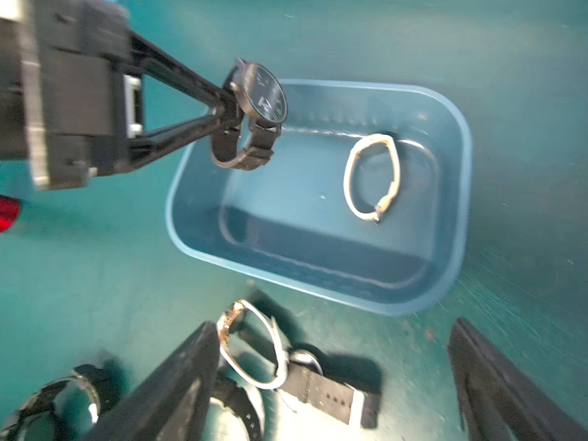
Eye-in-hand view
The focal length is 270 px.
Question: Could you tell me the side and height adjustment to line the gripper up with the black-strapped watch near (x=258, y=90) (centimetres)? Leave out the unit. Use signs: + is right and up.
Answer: [-4.6, +6.2]

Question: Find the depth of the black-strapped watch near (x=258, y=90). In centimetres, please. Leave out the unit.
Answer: 17.9

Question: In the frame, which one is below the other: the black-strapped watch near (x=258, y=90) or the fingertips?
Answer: the fingertips

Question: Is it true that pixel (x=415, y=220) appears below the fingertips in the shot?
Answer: no

